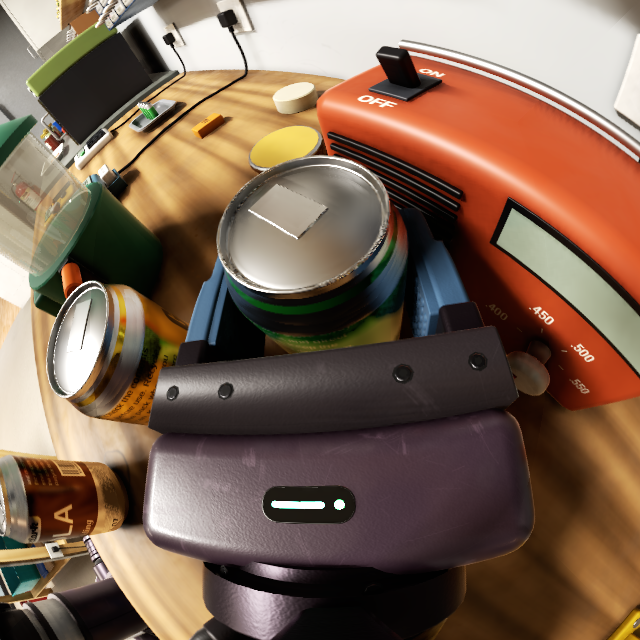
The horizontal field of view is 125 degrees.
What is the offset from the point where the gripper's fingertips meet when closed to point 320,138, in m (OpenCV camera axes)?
(-0.002, -0.153, 0.126)

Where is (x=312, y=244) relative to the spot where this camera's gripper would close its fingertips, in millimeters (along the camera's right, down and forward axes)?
(-4, 8, -49)

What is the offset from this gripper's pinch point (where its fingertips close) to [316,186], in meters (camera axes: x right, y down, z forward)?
(-0.003, -0.015, -0.040)

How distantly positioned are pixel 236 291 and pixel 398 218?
0.055 m

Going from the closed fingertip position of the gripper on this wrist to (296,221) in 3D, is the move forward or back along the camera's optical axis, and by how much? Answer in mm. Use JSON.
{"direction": "back", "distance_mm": 46}

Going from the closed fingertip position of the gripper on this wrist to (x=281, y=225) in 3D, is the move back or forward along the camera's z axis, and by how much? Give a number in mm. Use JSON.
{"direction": "back", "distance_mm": 45}

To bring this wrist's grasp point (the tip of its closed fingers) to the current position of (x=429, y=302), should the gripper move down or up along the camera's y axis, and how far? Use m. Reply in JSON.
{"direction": "down", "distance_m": 0.024}

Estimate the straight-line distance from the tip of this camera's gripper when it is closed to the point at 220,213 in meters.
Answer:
0.196

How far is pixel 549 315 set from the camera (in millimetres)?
103

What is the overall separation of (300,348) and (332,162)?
65 millimetres

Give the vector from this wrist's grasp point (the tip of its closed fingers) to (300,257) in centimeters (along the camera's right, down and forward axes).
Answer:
(-0.8, 1.2, -4.9)

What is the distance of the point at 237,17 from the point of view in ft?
1.025

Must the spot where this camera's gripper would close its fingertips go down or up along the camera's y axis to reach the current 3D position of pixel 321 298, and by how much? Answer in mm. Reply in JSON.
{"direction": "down", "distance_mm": 23}

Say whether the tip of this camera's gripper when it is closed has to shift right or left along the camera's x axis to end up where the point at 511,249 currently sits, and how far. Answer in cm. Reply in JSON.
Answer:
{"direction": "right", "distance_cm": 7.4}

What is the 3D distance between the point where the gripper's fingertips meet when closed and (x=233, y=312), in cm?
4.9

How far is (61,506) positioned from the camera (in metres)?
0.115

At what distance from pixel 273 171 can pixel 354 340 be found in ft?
0.215

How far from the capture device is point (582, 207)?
0.209 ft

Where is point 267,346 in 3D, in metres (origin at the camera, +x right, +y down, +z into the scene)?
(-0.038, 0.019, 0.208)

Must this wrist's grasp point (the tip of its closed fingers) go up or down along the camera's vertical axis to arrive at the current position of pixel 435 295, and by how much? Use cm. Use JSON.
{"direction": "down", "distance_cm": 2.2}
